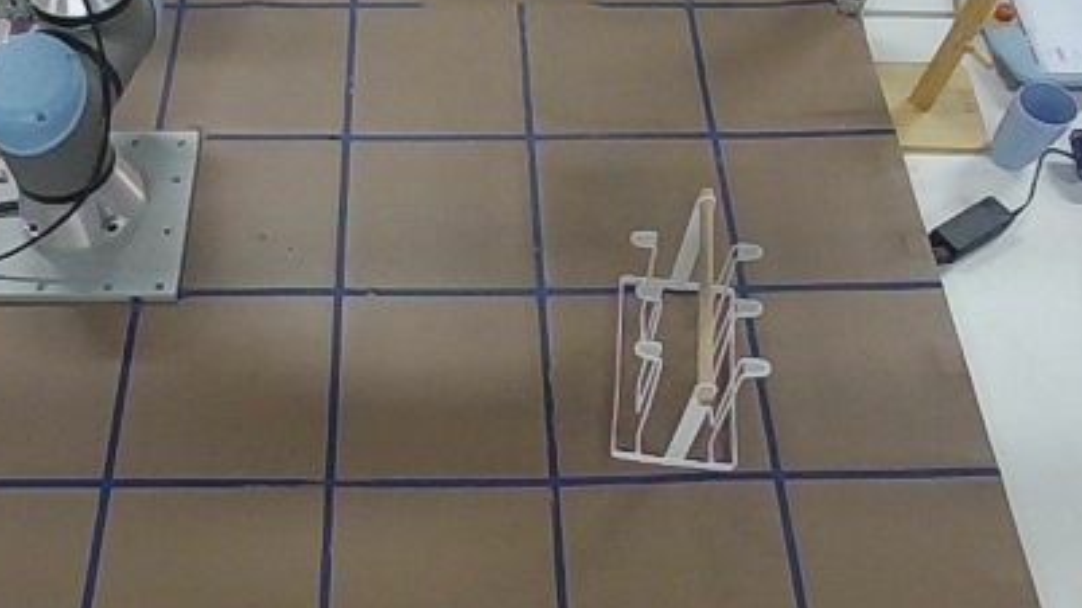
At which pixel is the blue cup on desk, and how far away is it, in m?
(1037, 114), 1.298 m
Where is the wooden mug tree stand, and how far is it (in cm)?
(940, 106), 140.1 cm
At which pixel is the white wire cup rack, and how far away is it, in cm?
(676, 372), 111.8 cm
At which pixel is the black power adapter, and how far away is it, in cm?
(978, 221), 129.0 cm
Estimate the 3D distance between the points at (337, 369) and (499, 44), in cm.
54.7
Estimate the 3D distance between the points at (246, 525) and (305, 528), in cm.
6.2
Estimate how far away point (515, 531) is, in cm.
103.4
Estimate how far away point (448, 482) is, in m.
1.059
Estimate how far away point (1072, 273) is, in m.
1.273
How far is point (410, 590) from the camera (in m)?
1.005
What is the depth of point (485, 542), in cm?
102.9
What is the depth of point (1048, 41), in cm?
144.0
